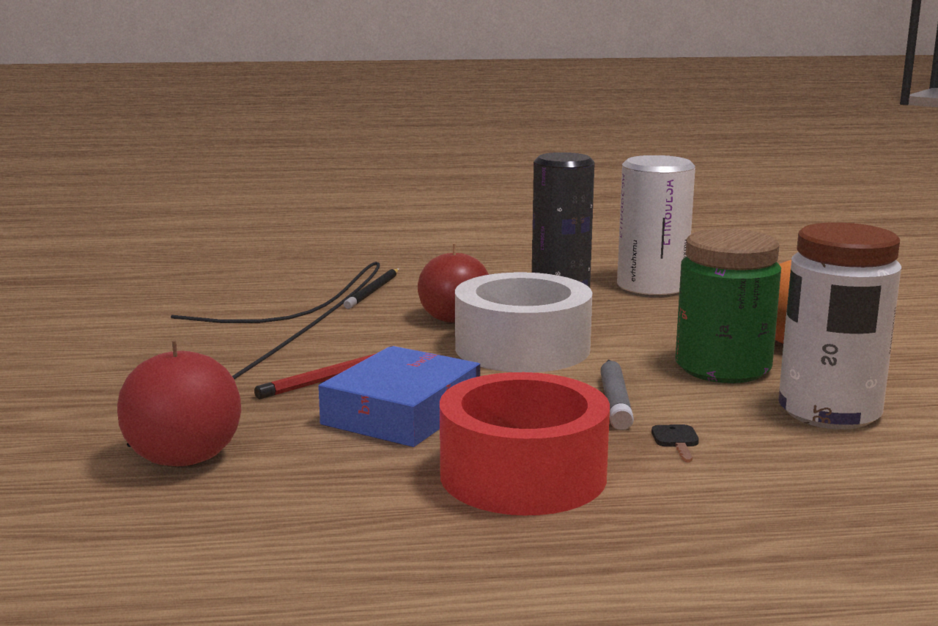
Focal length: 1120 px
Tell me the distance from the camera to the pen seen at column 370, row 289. 103.5 cm.
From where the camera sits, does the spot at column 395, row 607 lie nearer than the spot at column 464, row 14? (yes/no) Yes.
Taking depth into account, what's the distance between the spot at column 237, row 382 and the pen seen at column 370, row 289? 23.0 cm.
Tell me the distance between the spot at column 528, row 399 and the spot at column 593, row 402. 5.4 cm.
